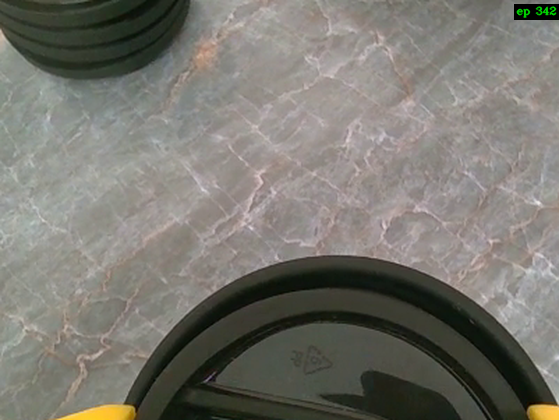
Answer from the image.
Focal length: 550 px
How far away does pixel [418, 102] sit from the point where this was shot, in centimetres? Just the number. 22.8
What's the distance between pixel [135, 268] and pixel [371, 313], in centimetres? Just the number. 15.2
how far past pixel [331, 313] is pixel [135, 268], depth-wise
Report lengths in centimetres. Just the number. 13.1
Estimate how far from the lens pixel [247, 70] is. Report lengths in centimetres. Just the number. 24.9
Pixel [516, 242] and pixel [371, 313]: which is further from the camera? pixel [516, 242]
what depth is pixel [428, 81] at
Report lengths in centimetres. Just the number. 23.1
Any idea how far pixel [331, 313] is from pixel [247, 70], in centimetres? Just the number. 17.6
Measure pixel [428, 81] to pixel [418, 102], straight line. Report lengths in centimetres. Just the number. 1.1
